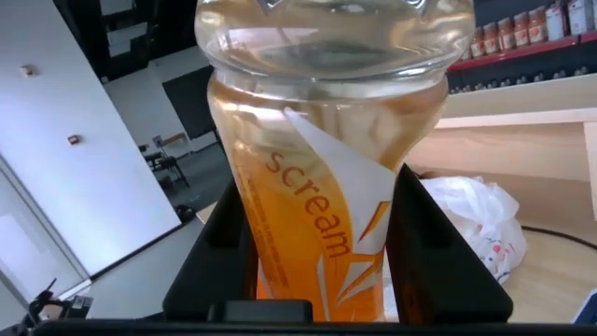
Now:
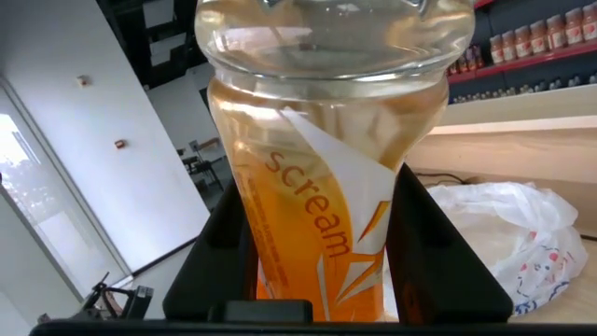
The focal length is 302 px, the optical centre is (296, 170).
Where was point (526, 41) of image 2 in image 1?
[480, 41]
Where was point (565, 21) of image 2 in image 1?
[514, 23]
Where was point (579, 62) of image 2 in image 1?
[526, 62]
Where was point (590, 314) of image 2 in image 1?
[527, 301]
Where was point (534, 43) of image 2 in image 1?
[487, 44]
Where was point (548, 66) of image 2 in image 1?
[500, 66]
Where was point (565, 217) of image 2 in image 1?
[508, 210]
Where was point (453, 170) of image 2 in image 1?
[412, 165]
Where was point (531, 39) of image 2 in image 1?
[484, 40]
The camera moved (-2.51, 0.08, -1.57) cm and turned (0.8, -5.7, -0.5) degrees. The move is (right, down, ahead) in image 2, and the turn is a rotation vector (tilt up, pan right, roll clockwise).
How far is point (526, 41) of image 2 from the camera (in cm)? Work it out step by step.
Same point in image 1: (480, 41)
Lens distortion: small
Corrected for the turn = (480, 41) rotated by (-0.8, 5.7, 0.5) degrees = (524, 39)
Disparity in x = 524 − 526 = -2 px, too small to triangulate
Estimated depth ≈ 169.6 cm
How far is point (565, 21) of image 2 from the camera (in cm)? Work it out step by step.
Same point in image 1: (514, 23)
Lens distortion: small
Corrected for the turn = (514, 23) rotated by (-0.8, 5.7, 0.5) degrees = (563, 18)
Disparity in y = 18 − 21 = -3 px, too small to triangulate
Estimated depth ≈ 154.6 cm
